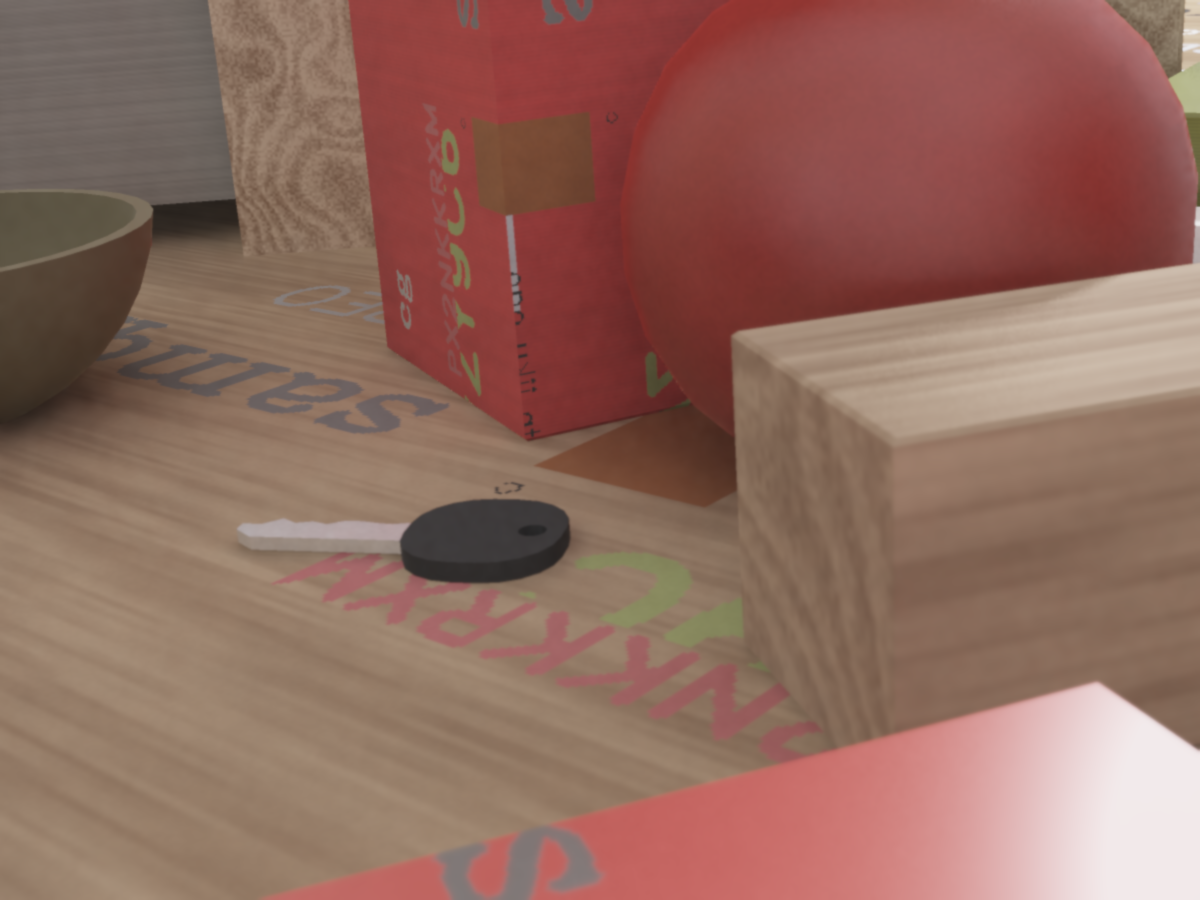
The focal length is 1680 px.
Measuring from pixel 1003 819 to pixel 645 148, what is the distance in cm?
13.4

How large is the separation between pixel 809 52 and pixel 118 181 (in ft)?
0.874

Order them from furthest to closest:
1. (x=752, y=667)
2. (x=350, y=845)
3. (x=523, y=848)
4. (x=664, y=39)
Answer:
(x=664, y=39), (x=752, y=667), (x=350, y=845), (x=523, y=848)

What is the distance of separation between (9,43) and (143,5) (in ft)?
0.114

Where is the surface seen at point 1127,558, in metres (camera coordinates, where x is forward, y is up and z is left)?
(0.161, -0.010, -0.051)

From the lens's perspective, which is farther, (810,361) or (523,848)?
(810,361)

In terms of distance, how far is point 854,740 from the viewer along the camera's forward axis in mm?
170

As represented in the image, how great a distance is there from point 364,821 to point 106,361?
19.2 cm

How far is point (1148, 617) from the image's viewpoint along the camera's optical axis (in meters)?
0.164

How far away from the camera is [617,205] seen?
268mm

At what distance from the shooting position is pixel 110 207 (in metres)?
0.327

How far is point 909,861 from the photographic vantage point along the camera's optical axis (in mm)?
109

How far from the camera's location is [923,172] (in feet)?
0.662

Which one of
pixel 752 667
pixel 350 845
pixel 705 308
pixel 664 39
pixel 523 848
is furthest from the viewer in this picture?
pixel 664 39

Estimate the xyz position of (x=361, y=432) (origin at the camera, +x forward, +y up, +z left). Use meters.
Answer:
(0.283, 0.003, 0.040)

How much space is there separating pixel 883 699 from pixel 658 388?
0.126 m

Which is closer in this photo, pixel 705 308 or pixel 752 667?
pixel 752 667

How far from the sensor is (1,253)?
340 millimetres

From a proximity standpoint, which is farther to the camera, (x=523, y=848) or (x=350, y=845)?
(x=350, y=845)

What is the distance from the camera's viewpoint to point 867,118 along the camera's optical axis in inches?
8.02

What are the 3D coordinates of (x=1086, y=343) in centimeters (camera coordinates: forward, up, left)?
(17.3, 1.1, -5.0)

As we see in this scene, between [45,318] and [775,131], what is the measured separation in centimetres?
13.6

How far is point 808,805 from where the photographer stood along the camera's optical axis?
116mm
